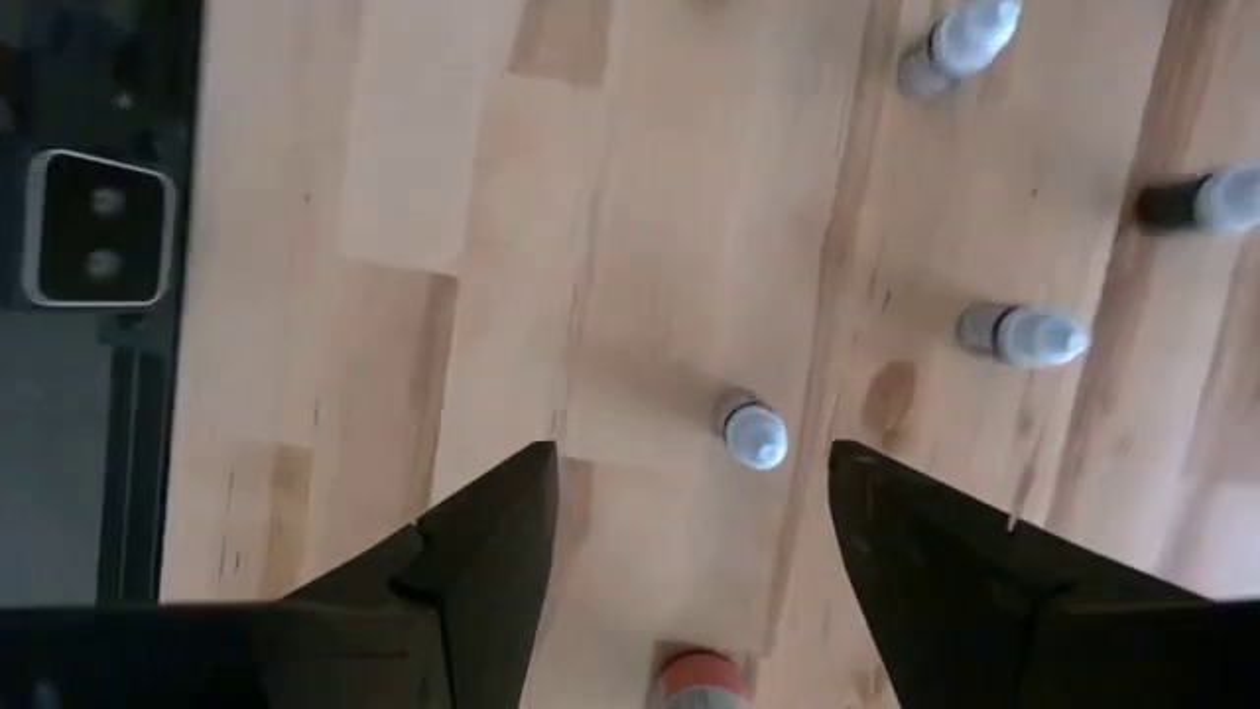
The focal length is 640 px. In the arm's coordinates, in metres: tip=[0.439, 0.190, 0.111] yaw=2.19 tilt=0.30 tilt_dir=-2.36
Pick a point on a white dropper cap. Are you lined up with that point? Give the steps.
White dropper cap: pixel (755, 434)
Going straight down, the gripper lands at: (687, 387)
Error right in the image ≈ 0.019 m
Error up in the image ≈ -0.010 m
Image right, in the arm's axes = (cos(yaw), sin(yaw)) = (cos(2.19), sin(2.19)) = (-0.580, 0.814)
Image up, in the arm's axes = (-sin(yaw), cos(yaw)) = (-0.814, -0.580)
Move = error right * image right + error up * image up = 0.019 * (-0.580, 0.814) + (-0.010) * (-0.814, -0.580) = (-0.003, 0.021) m
Goal = tip + move = (0.439, 0.190) + (-0.003, 0.021) = (0.436, 0.211) m
Distance to move = sqrt((-0.003)^2 + 0.021^2) = 0.021 m
Lined up (within 0.02 m)? 0.021 >= 0.02, so no
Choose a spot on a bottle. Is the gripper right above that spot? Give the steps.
Bottle: pixel (1030, 337)
Going straight down, the gripper lands at: (687, 387)
Error right in the image ≈ 0.100 m
Error up in the image ≈ 0.020 m
Image right, in the arm's axes = (cos(yaw), sin(yaw)) = (cos(2.19), sin(2.19)) = (-0.580, 0.814)
Image up, in the arm's axes = (-sin(yaw), cos(yaw)) = (-0.814, -0.580)
Move = error right * image right + error up * image up = 0.100 * (-0.580, 0.814) + 0.020 * (-0.814, -0.580) = (-0.074, 0.070) m
Goal = tip + move = (0.439, 0.190) + (-0.074, 0.070) = (0.365, 0.260) m
Distance to move = sqrt((-0.074)^2 + 0.070^2) = 0.102 m
Lined up (within 0.02 m)? 0.102 >= 0.02, so no
